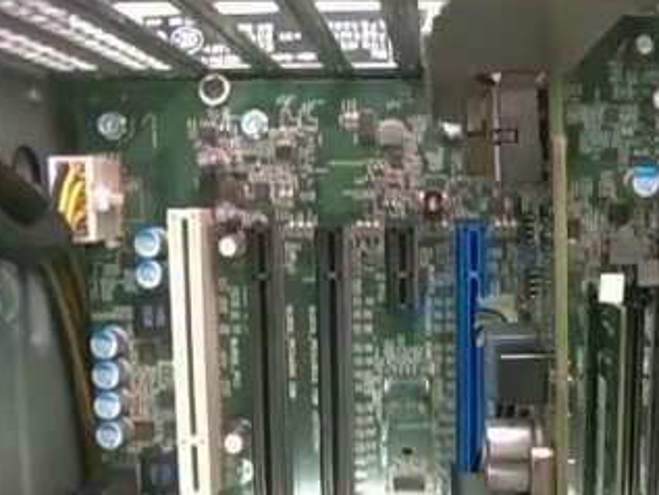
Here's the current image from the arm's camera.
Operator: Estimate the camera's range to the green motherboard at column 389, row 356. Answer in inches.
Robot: Its depth is about 9.7 in.
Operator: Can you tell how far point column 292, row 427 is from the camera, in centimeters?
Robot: It's about 25.0 cm away.
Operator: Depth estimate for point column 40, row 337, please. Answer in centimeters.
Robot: Roughly 24.5 cm from the viewpoint.
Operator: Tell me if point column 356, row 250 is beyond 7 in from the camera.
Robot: Yes
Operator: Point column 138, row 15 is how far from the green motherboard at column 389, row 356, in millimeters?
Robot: The distance is about 118 mm.
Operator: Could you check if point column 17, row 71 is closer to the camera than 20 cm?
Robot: No
